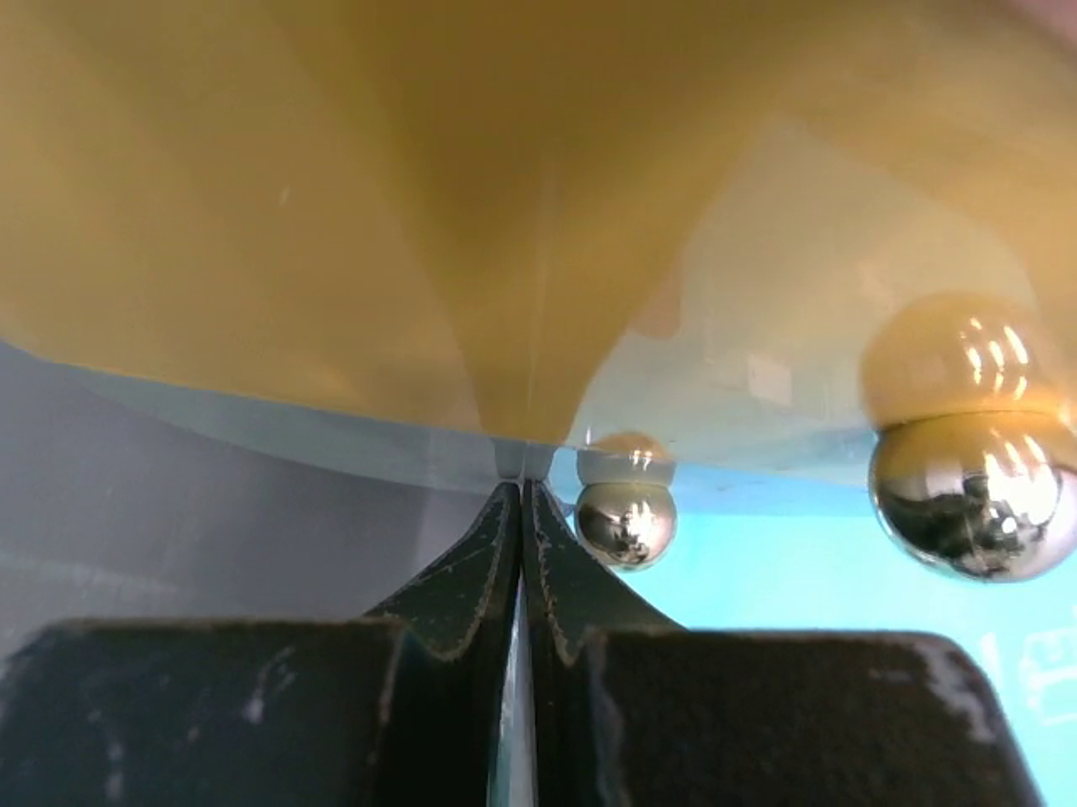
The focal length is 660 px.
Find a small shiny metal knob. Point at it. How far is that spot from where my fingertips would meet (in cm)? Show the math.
Where the fingertips would meet: pixel (521, 498), depth ≈ 14.9 cm
Small shiny metal knob: pixel (973, 491), depth ≈ 7.5 cm
Ahead = object depth - fingertip depth = 7.5 - 14.9 = -7.4 cm
Right of the fingertips ≈ 5.4 cm
Down from the fingertips ≈ -1.1 cm
Straight-line distance = √(ahead² + right² + down²) = √((-7.4)² + 5.4² + (-1.1)²) = 9.2 cm
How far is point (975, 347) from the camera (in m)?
0.076
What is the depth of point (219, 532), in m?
0.167
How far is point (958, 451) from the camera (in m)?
0.078
